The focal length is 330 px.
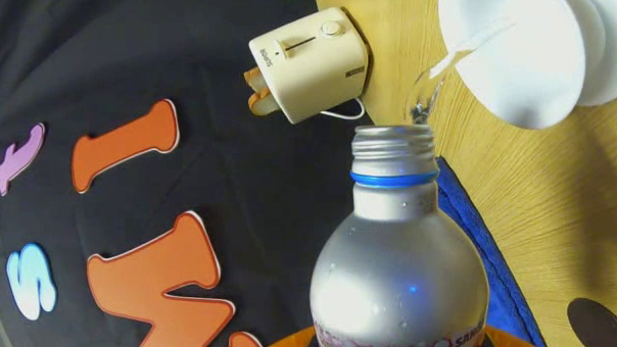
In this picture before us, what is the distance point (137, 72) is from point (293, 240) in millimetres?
491

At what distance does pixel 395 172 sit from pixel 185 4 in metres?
0.694

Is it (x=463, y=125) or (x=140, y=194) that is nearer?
(x=463, y=125)

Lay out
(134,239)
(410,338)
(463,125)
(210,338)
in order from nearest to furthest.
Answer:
1. (410,338)
2. (463,125)
3. (210,338)
4. (134,239)

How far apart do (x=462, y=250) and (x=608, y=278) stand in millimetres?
164

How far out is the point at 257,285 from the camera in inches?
18.60

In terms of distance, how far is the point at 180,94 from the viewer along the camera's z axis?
1.951 ft

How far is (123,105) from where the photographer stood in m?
0.583

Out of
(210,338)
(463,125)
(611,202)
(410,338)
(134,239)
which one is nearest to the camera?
(410,338)

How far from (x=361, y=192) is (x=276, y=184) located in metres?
0.475

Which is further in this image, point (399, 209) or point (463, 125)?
point (463, 125)

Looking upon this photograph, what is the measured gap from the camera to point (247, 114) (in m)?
0.614

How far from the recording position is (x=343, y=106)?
63.4 cm

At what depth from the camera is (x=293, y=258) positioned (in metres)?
0.489

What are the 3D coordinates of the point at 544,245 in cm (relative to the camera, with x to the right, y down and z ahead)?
(18.8, 6.5, 20.7)

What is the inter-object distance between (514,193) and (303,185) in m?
0.374

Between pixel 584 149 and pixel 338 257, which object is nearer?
pixel 338 257

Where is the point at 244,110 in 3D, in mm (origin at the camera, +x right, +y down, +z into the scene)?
(-126, -136, 613)

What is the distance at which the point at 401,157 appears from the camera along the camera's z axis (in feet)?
0.281

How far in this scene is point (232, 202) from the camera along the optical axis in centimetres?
55.5

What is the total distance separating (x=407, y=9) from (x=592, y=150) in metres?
0.215

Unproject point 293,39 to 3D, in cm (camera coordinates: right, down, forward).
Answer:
(-2.8, -19.6, 39.2)

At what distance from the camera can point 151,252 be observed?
51.5 cm
